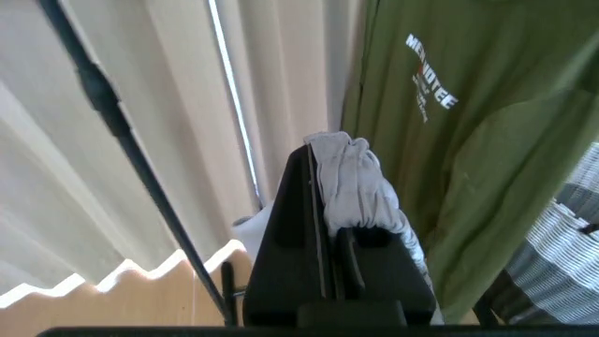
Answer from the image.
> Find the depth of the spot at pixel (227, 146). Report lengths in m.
about 0.727 m
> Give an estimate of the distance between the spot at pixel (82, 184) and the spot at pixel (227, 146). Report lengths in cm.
about 35.6 cm
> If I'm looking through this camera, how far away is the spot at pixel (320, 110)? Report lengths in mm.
about 711 mm
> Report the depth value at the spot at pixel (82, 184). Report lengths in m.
about 0.712 m
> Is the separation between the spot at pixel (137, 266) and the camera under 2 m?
yes
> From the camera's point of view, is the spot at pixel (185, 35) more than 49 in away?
no
